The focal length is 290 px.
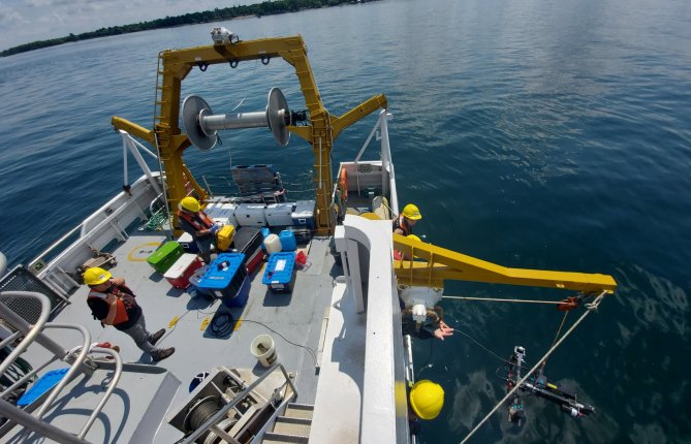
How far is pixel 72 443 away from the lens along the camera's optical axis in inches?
83.3

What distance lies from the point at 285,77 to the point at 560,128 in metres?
26.2

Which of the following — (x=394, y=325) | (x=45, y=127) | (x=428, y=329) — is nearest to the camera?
(x=394, y=325)

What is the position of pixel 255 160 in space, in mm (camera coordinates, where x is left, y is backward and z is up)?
(5532, -17797, 3783)

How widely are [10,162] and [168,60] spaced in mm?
21786

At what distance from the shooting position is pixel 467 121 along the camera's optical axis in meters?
18.7

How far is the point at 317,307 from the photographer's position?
23.9 ft

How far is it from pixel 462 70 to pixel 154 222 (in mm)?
28477

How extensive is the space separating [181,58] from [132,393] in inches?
367

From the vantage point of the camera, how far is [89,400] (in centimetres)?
315

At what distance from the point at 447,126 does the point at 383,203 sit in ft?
36.0

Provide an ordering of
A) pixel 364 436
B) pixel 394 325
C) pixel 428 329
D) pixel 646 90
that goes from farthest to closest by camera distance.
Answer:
1. pixel 646 90
2. pixel 428 329
3. pixel 394 325
4. pixel 364 436

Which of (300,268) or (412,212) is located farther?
(300,268)

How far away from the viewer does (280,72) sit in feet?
113

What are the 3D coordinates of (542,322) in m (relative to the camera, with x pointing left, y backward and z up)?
(-5.12, -7.50, -2.61)

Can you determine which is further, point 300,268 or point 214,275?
point 300,268

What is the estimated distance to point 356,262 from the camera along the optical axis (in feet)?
11.3

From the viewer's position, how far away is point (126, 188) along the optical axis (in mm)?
10570

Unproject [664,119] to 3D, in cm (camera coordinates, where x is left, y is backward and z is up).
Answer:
(-1782, -1614, 574)

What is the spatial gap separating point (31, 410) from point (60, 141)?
96.5ft

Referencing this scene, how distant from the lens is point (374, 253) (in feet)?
9.77

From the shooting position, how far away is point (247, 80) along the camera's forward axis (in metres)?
33.5

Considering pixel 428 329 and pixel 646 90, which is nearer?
pixel 428 329
